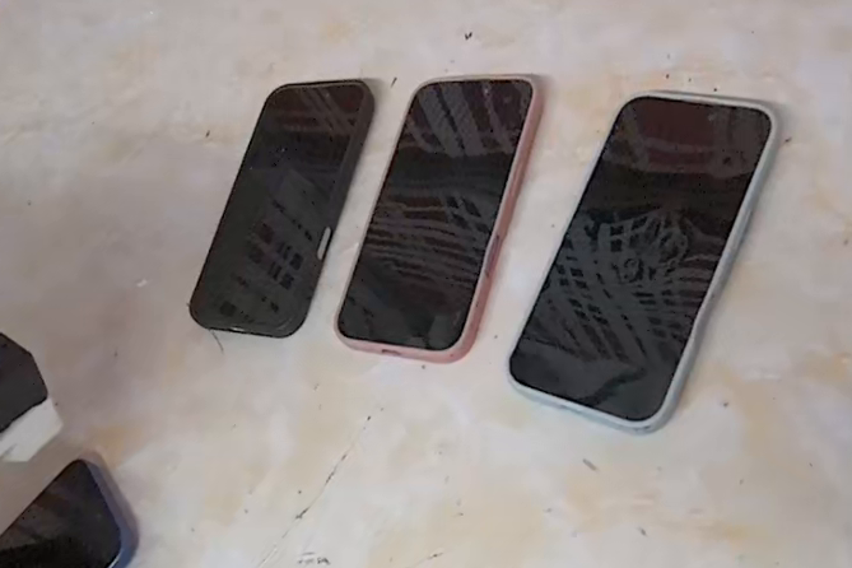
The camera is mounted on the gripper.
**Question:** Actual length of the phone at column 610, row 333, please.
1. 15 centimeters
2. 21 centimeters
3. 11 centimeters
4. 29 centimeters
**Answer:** 1

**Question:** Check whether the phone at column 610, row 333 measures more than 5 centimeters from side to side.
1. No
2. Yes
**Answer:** 2

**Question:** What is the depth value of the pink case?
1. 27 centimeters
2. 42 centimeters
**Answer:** 2

